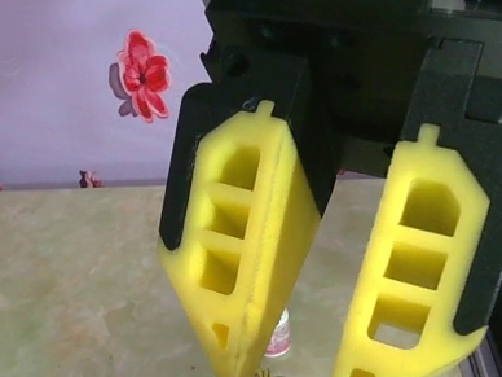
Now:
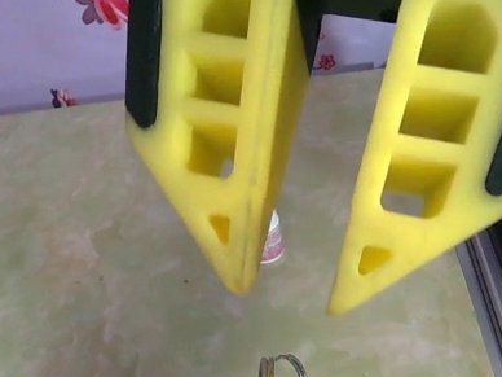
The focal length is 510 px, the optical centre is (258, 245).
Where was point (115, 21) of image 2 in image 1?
[148, 115]
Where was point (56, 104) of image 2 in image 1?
[83, 184]
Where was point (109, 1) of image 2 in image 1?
[145, 98]
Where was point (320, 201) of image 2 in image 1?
[328, 300]
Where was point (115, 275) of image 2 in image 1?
[124, 355]
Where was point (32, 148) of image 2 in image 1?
[57, 224]
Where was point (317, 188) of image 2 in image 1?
[326, 287]
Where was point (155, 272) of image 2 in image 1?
[164, 356]
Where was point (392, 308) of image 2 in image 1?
out of view
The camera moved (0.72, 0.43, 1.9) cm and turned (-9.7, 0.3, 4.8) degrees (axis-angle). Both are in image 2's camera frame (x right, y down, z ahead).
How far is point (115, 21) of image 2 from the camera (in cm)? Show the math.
Match in image 1: (148, 115)
Lens distortion: small
With the camera's turn undone = (148, 115) rotated by (9.7, -0.3, -4.8) degrees = (124, 28)
Shift in x = 124 - 115 = 9 px, too small to triangulate
Depth by eye ≈ 65.2 cm
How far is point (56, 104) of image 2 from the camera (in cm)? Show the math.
Match in image 1: (83, 184)
Lens distortion: small
With the camera's turn undone = (83, 184) rotated by (9.7, -0.3, -4.8) degrees = (66, 109)
Shift in x = 66 - 56 = 10 px
Pixels from centre = 66 - 258 = -192 px
Depth = (focal length × move right - pixels from centre × move ahead) / shift = (510 × 0.72 - (-192) × 1.9) / 10 = (367.2 - (-364.8)) / 10 = 732 / 10 = 73.2 cm
